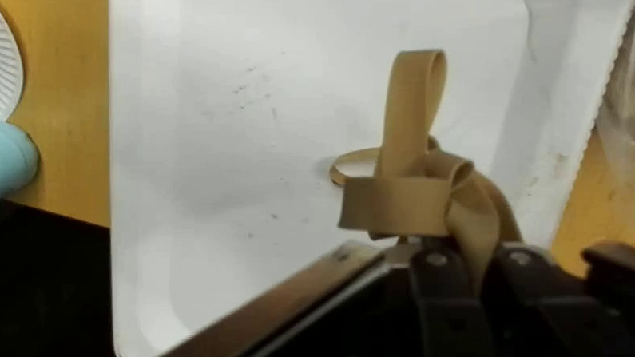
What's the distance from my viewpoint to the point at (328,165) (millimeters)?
Approx. 344 mm.
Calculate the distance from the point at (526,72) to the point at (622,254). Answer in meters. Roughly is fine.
Approx. 0.19 m.
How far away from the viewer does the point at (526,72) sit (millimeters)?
Approx. 294 mm.
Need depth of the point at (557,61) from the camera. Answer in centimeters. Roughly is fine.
Approx. 29 cm.
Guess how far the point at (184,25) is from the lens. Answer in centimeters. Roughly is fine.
Approx. 33 cm.
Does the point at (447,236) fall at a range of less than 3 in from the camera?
No.
